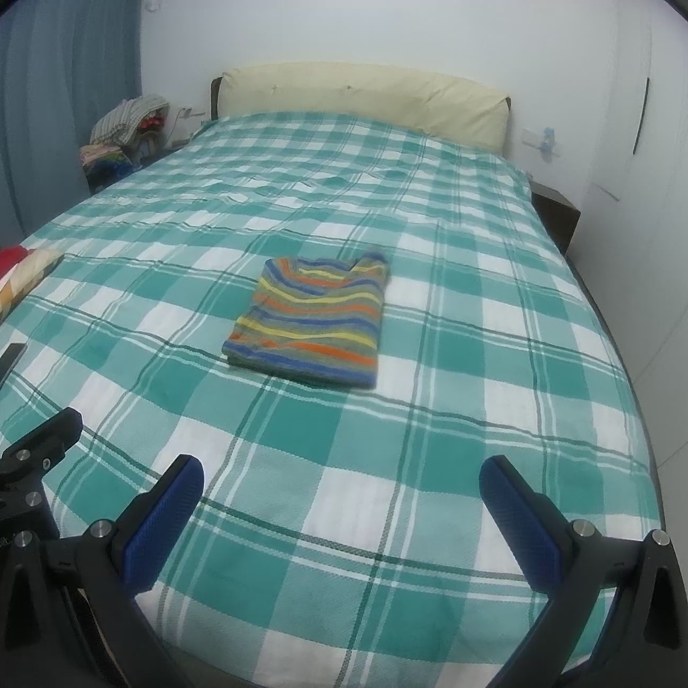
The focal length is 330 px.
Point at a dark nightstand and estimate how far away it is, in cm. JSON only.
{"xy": [560, 216], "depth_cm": 124.3}
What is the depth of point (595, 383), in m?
0.379
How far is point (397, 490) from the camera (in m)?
0.298
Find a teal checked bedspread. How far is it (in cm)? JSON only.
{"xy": [342, 550], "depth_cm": 25.7}
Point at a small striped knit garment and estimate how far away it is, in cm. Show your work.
Position in the image: (313, 321)
Edges: (251, 306), (380, 320)
Size in the image = √((380 - 251)² + (320 - 306)²) = 130 px
Real size ≈ 17.3 cm
Depth = focal length · real size / size in the image = 330 · 17.3 / 130 = 43.9 cm
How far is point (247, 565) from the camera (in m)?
0.240
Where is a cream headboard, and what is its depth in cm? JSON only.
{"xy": [454, 108], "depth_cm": 117.6}
